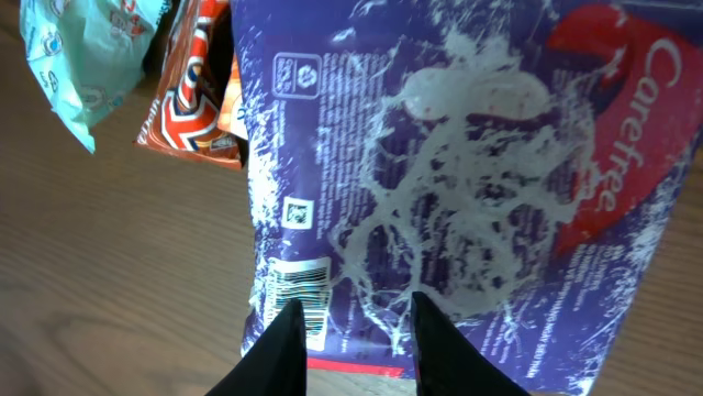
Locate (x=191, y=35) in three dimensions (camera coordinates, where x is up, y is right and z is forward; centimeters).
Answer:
(6.5, -6.3, 14.3)

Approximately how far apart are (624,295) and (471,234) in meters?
0.050

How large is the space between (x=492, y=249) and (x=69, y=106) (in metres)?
0.177

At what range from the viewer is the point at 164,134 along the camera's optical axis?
0.522ft

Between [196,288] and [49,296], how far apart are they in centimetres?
14.7

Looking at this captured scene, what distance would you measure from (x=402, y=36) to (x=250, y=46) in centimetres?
3.6

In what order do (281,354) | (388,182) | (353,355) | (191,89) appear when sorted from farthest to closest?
1. (191,89)
2. (353,355)
3. (388,182)
4. (281,354)

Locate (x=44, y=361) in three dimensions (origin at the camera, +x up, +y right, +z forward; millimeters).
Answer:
(-140, -259, 301)

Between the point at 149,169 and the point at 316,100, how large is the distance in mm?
169

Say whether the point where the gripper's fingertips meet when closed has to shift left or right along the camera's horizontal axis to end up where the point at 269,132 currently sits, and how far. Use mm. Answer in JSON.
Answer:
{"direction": "left", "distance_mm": 20}

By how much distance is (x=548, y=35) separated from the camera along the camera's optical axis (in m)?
0.078

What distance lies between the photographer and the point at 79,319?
0.890ft

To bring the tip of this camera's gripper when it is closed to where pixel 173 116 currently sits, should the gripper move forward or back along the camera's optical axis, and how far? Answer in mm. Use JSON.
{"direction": "forward", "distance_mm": 57}

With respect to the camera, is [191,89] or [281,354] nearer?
[281,354]

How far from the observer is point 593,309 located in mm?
103

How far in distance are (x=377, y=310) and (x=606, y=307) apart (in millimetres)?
67

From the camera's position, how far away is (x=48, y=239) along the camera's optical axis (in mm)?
259

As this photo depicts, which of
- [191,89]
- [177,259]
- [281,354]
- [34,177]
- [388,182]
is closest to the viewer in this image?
[281,354]

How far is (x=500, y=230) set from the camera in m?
0.094

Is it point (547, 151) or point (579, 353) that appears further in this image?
point (579, 353)

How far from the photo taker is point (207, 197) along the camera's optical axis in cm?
20.4

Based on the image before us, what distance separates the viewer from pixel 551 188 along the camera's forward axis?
0.090 m

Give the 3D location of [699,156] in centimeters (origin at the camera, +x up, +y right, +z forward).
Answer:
(1.5, 12.9, 13.0)

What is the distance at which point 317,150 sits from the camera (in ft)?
0.291

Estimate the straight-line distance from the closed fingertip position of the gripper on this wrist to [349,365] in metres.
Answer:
0.027

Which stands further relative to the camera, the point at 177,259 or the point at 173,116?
the point at 177,259

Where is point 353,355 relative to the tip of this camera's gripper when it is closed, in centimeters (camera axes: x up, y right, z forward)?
(-1.5, 0.2, 1.7)
